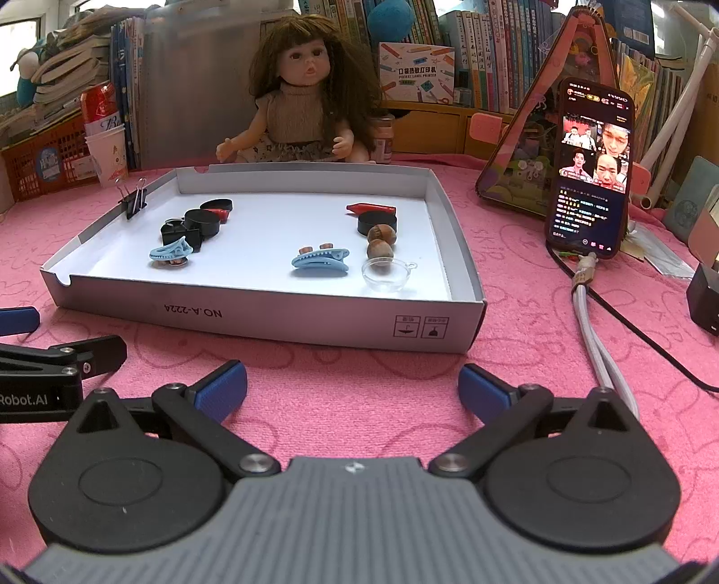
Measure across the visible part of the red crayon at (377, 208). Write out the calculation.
Real size: about 4.5 cm
Edge pixels: (346, 208), (395, 208)
Apparent size = 395 - 346 = 49 px
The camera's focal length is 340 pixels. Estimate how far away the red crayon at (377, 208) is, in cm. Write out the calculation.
Distance = focal length * real size / apparent size = 340 * 4.5 / 49 = 31.2 cm
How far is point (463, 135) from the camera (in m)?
0.470
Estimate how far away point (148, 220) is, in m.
0.296
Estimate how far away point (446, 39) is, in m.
0.432
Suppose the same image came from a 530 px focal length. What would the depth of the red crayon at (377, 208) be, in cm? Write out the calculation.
Distance = focal length * real size / apparent size = 530 * 4.5 / 49 = 48.7 cm
